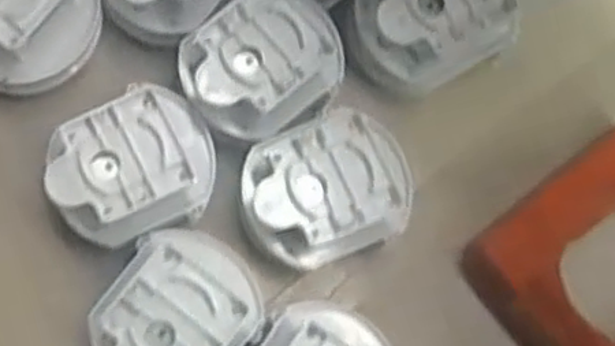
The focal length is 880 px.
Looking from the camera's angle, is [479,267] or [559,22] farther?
[559,22]

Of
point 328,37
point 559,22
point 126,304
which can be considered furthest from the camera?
point 559,22

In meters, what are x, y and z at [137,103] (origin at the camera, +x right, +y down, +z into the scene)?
(-0.069, -0.028, 0.350)

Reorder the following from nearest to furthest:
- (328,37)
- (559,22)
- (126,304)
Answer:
(126,304), (328,37), (559,22)

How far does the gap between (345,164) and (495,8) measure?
0.304ft

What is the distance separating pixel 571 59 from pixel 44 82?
0.804ft

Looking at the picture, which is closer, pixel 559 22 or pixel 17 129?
pixel 17 129

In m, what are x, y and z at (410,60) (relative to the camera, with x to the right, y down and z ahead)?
(0.043, -0.049, 0.399)

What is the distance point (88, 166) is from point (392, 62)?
143 millimetres

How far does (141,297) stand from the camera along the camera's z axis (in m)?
0.334

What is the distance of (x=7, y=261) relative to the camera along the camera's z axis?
0.382 meters

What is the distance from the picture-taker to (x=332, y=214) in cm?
35.3

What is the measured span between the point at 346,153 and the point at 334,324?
0.223 feet

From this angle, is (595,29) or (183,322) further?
(595,29)

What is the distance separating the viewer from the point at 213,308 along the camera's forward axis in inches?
13.31

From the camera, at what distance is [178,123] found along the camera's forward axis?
368 millimetres

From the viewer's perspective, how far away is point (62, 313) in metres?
0.375

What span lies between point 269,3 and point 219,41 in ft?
0.089

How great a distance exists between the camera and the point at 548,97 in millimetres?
440

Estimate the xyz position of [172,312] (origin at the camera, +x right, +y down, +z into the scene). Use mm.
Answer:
(-52, 54, 335)

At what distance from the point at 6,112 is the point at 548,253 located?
24.5cm

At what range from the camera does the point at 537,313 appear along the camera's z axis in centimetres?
38.8

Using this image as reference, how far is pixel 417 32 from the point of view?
0.376 m
